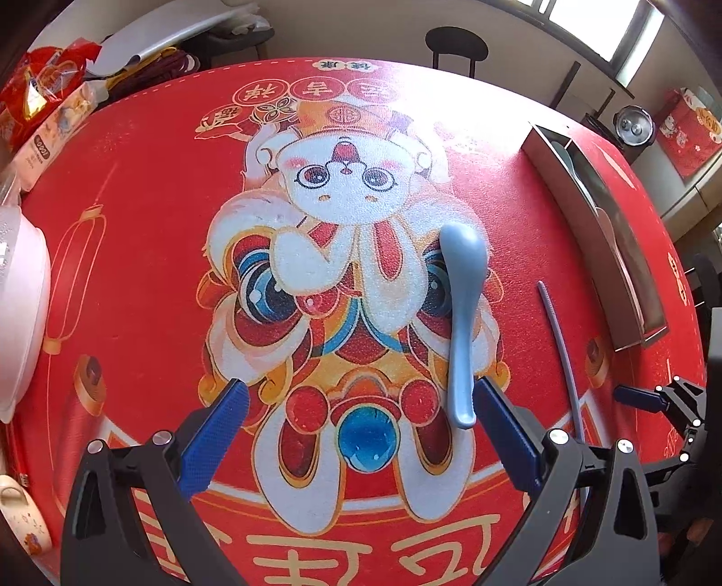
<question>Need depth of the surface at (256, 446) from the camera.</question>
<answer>~134 millimetres.</answer>
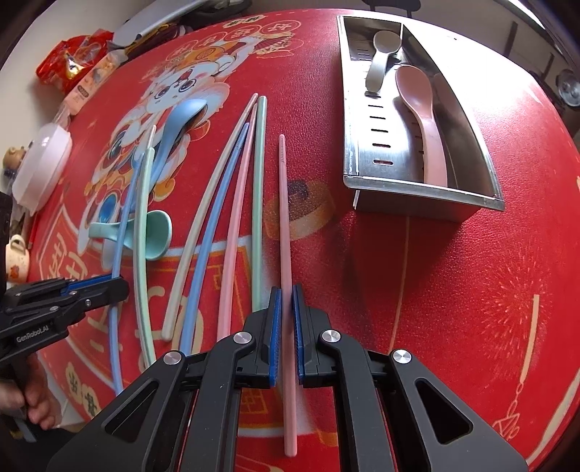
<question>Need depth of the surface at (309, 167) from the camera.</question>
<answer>~151 millimetres.</answer>
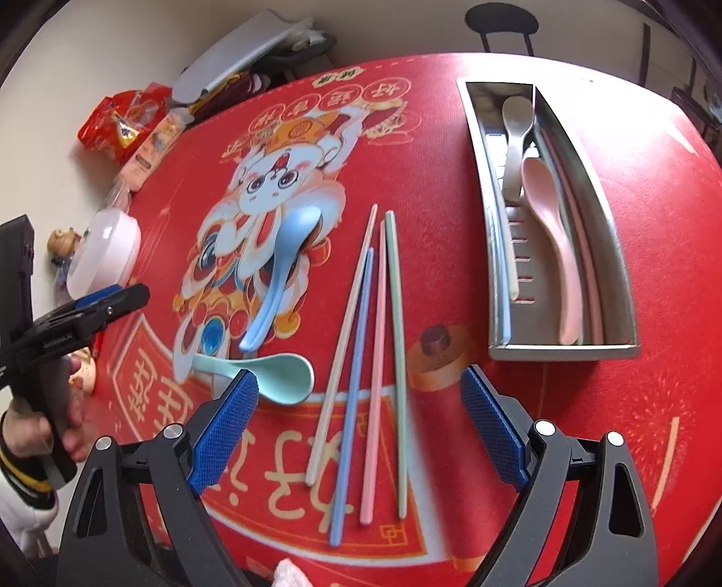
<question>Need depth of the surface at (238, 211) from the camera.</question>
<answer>~308 millimetres.</answer>
